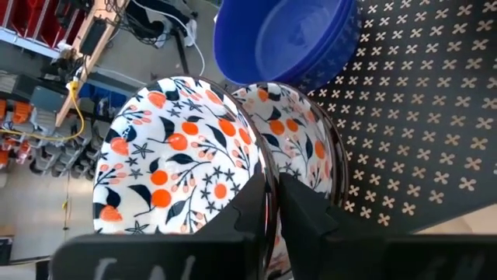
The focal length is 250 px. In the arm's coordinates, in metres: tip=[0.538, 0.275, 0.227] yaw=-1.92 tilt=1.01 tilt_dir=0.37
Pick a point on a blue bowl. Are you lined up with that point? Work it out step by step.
Blue bowl: at (272, 31)
Spot straight below the gripper: (357, 200)
Error right in the picture ≈ -0.051 m
Error up in the picture ≈ 0.160 m
Picture right, in the arm's axes = (cos(yaw), sin(yaw)) = (cos(-1.92), sin(-1.92)) = (-0.342, -0.940)
Picture up, in the arm's axes = (-sin(yaw), cos(yaw)) = (0.940, -0.342)
Move = error right × picture right + error up × picture up = -0.051 × (-0.342, -0.940) + 0.160 × (0.940, -0.342) = (0.168, -0.007) m
Goal = tip + move = (0.538, 0.275) + (0.168, -0.007) = (0.706, 0.268) m
Distance to move = √(0.168² + (-0.007)²) = 0.168 m
Lined up (within 0.02 m)? 0.168 ≥ 0.02, so no
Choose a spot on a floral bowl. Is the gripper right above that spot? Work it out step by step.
Floral bowl: at (185, 152)
Spot straight below the gripper: (357, 200)
Error right in the picture ≈ -0.068 m
Error up in the picture ≈ 0.029 m
Picture right, in the arm's axes = (cos(yaw), sin(yaw)) = (cos(-1.92), sin(-1.92)) = (-0.342, -0.940)
Picture up, in the arm's axes = (-sin(yaw), cos(yaw)) = (0.940, -0.342)
Move = error right × picture right + error up × picture up = -0.068 × (-0.342, -0.940) + 0.029 × (0.940, -0.342) = (0.051, 0.054) m
Goal = tip + move = (0.538, 0.275) + (0.051, 0.054) = (0.589, 0.329) m
Distance to move = √(0.051² + 0.054²) = 0.074 m
Lined up (within 0.02 m)? 0.074 ≥ 0.02, so no
